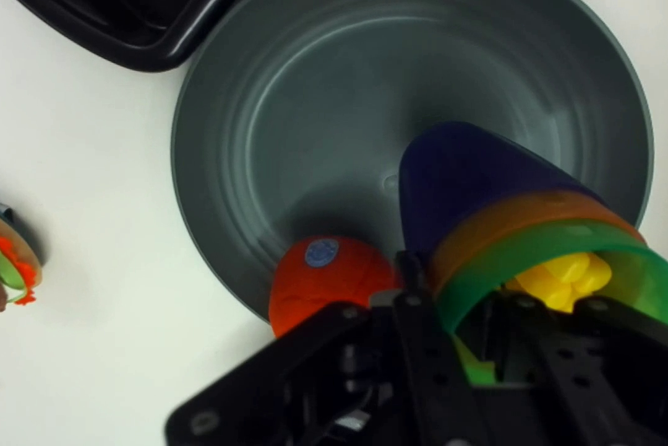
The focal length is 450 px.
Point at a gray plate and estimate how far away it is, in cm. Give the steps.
Pixel: (325, 78)
Edges: (174, 179), (628, 63)
Apparent size = √((628 - 174)² + (179 - 63)²) = 469 px
Real size ≈ 23.1 cm
Distance from the camera = focal length · real size / apparent size = 450 · 23.1 / 469 = 22.2 cm
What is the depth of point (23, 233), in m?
0.351
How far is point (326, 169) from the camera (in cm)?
27.0
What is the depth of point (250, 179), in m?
0.276
